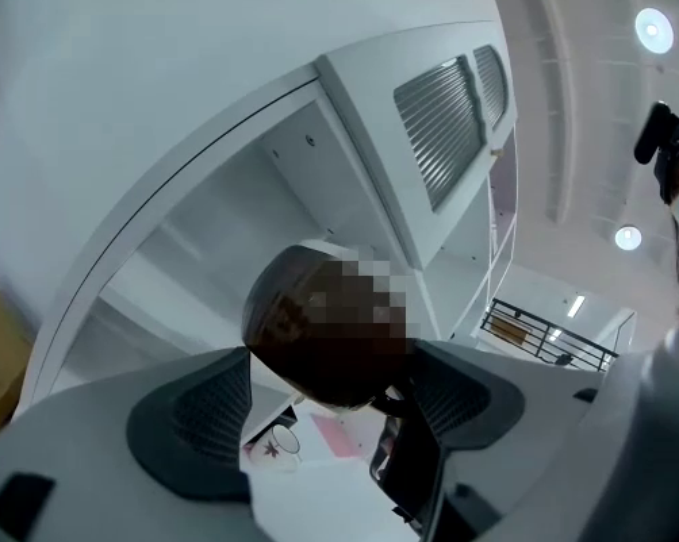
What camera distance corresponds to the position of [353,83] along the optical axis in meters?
0.137

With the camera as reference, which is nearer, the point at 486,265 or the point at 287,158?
the point at 287,158

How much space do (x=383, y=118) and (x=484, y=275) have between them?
0.663 m

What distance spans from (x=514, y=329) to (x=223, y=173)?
5.329 m

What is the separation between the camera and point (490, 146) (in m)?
0.332

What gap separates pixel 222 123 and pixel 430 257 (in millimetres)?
313

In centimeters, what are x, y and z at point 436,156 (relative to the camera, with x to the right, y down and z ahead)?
(13.6, -15.6, 24.2)

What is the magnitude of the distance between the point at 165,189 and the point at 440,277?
767 mm

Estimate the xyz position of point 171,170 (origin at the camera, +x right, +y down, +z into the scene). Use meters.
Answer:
(-0.115, -0.066, 0.104)

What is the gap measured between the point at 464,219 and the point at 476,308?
0.485m

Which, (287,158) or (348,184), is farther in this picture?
(287,158)

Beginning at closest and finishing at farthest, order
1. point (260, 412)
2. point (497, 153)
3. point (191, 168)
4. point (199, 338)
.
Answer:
point (191, 168)
point (199, 338)
point (260, 412)
point (497, 153)

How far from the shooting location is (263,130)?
129mm

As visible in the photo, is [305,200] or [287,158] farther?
[305,200]

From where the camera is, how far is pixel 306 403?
698mm

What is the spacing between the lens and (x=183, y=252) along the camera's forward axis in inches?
12.46

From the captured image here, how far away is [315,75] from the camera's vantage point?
129mm

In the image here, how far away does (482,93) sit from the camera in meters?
0.260

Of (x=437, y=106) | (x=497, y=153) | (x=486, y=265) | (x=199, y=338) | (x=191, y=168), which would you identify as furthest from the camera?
(x=486, y=265)

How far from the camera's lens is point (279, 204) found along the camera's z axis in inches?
15.19

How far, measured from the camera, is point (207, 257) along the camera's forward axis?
0.346 meters

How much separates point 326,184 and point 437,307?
0.571m

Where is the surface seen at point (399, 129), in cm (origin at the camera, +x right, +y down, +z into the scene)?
(6.7, -15.2, 18.5)
